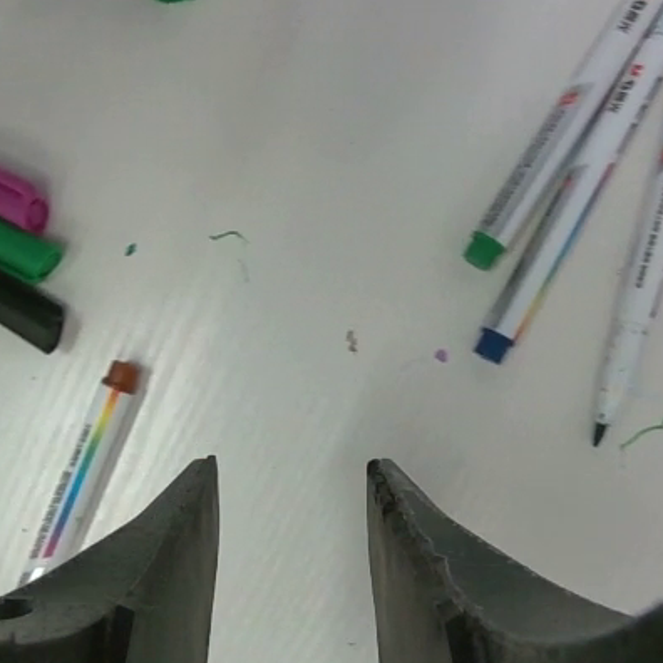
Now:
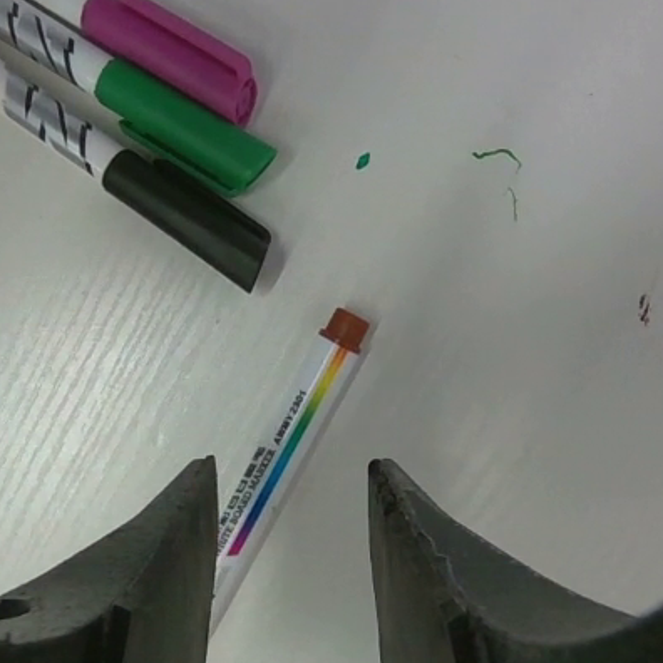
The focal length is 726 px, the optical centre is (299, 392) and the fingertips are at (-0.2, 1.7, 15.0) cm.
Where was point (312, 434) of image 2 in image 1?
[101, 458]
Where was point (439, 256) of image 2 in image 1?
[191, 315]
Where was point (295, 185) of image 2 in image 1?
[81, 271]
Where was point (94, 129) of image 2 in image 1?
out of view
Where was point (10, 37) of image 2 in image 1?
out of view
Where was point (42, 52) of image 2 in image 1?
out of view
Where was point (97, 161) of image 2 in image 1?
out of view
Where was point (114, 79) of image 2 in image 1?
out of view
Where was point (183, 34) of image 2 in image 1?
out of view
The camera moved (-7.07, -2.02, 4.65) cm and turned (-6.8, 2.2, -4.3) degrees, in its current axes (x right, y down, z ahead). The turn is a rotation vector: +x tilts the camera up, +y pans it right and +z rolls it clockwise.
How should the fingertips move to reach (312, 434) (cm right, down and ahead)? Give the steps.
Same point in image 1: (101, 458)
Lens distortion: small
With the camera's turn undone = (101, 458) rotated by (6.8, -2.2, 4.3) degrees = (70, 356)
Disparity in x = 70 - 312 = -242 px
Pixels from centre = 70 - 299 = -229 px
Depth = (focal length · move right - pixels from centre · move ahead) / disparity = (726 · (-7.07) - (-229) · 4.65) / (-242) = (-5132.82 - (-1064.85)) / (-242) = -4067.97 / (-242) = 16.8 cm
Right of the camera = (x - centre x) · depth / focal length = (312 - 299) · 16.8 / 726 = 0.3 cm
Down from the camera = (y - centre y) · depth / focal length = (434 - 392) · 16.8 / 726 = 1.0 cm
Offset = (right, down, depth) - fingertips = (0.3, 1.0, 16.8) - (-0.2, 1.7, 15.0) = (0.5, -0.7, 1.8) cm
Would closing now pinch that exact spot? no
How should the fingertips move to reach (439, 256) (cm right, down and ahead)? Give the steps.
Same point in image 1: (191, 315)
Lens distortion: small
With the camera's turn undone = (191, 315) rotated by (6.8, -2.2, 4.3) degrees = (169, 216)
Disparity in x = 169 - 439 = -270 px
Pixels from centre = 169 - 299 = -130 px
Depth = (focal length · move right - pixels from centre · move ahead) / disparity = (726 · (-7.07) - (-130) · 4.65) / (-270) = (-5132.82 - (-604.5)) / (-270) = -4528.32 / (-270) = 16.8 cm
Right of the camera = (x - centre x) · depth / focal length = (439 - 299) · 16.8 / 726 = 3.2 cm
Down from the camera = (y - centre y) · depth / focal length = (256 - 392) · 16.8 / 726 = -3.1 cm
Offset = (right, down, depth) - fingertips = (3.2, -3.1, 16.8) - (-0.2, 1.7, 15.0) = (3.4, -4.8, 1.8) cm
Would closing now pinch that exact spot? no
